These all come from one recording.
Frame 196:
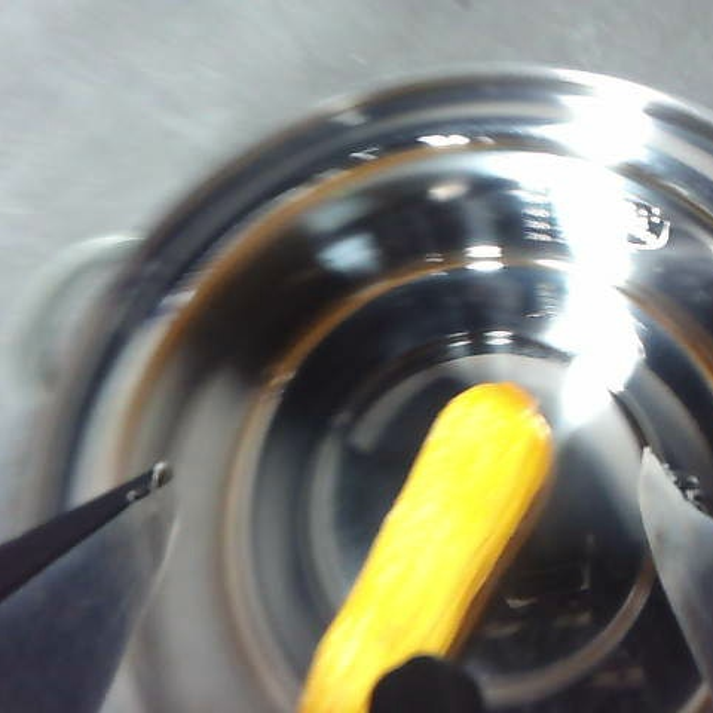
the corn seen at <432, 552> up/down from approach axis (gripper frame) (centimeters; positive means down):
5.6
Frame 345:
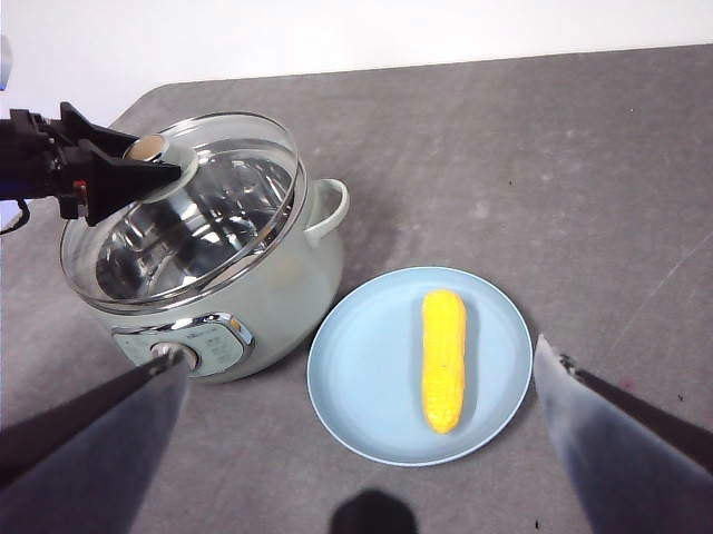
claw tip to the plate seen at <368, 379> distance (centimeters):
33.2
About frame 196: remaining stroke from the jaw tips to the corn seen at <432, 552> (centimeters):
5.1
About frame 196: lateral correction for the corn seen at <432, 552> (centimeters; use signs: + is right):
0.6
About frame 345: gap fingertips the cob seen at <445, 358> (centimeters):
29.4
